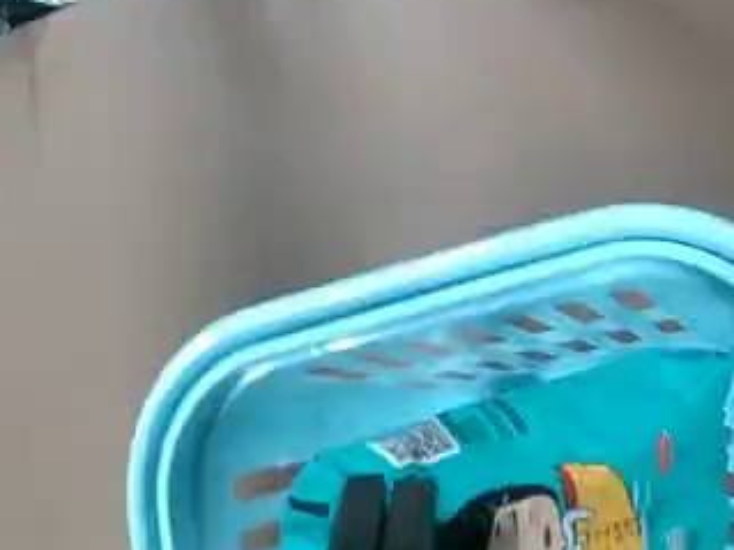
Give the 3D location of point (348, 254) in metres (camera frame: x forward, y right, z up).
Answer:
(0.486, -0.009, 0.012)

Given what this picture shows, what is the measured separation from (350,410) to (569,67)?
21.2cm

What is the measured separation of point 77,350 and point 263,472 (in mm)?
269

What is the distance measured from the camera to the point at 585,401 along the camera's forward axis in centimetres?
18.3

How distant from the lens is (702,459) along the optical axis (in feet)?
0.61

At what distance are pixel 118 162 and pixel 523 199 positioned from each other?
0.27m

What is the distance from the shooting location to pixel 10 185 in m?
0.61

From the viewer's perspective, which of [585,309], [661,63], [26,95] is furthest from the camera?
[26,95]

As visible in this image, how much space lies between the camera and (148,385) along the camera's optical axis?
0.54m

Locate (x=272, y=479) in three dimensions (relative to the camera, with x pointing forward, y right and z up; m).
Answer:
(0.340, -0.034, -0.075)

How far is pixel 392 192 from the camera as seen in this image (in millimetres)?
477

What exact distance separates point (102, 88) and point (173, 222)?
0.358ft

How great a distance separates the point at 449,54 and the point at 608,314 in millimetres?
235

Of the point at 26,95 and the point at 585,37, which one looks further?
the point at 26,95

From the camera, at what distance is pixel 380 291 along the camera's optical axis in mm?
283

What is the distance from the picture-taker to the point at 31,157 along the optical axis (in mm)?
601

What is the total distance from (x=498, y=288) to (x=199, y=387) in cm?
11.1

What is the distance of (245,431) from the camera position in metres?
0.33

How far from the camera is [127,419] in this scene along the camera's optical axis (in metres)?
0.55

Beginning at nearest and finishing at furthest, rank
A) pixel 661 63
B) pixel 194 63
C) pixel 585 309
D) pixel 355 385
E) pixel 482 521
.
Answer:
1. pixel 482 521
2. pixel 585 309
3. pixel 355 385
4. pixel 661 63
5. pixel 194 63

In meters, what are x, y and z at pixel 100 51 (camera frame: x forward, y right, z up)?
(0.583, -0.172, 0.145)

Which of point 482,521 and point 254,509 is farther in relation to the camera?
point 254,509
